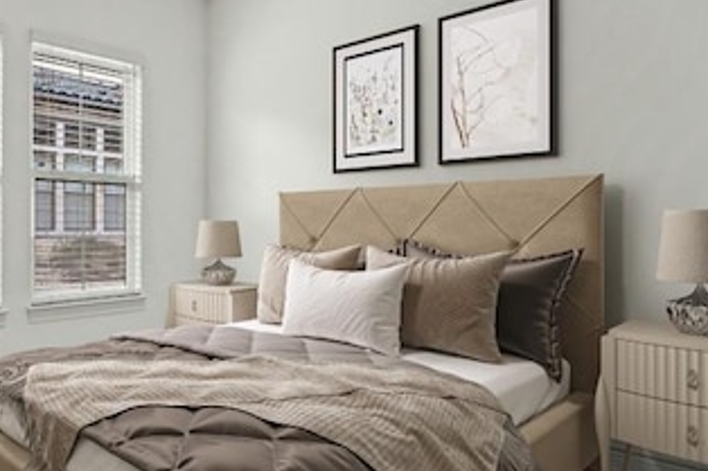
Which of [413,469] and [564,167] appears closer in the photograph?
[413,469]

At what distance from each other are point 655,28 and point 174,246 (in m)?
3.18

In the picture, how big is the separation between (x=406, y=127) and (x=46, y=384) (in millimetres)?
2494

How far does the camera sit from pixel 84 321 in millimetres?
3840

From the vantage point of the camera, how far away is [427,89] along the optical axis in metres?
3.62

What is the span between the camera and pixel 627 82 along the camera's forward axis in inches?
122

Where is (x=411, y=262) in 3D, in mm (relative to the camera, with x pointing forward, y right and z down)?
(2918, 229, 122)

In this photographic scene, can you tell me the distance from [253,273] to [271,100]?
1269 mm

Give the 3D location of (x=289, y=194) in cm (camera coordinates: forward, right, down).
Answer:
(402, -45, -27)

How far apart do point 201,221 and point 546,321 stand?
2.47m

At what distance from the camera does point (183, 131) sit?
179 inches

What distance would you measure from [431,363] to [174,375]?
106 centimetres

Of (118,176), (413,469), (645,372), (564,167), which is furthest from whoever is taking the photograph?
(118,176)

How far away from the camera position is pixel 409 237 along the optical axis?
3484 mm

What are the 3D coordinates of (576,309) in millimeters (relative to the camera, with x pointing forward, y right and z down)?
(3056, 944, 332)

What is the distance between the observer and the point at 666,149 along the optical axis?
302 cm

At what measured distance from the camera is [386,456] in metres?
1.61

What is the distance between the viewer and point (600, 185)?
300cm

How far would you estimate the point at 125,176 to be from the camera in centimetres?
412

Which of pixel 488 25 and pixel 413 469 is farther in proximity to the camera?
pixel 488 25

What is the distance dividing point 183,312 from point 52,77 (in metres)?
1.86

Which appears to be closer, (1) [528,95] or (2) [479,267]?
(2) [479,267]

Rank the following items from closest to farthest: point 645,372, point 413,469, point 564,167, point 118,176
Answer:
1. point 413,469
2. point 645,372
3. point 564,167
4. point 118,176
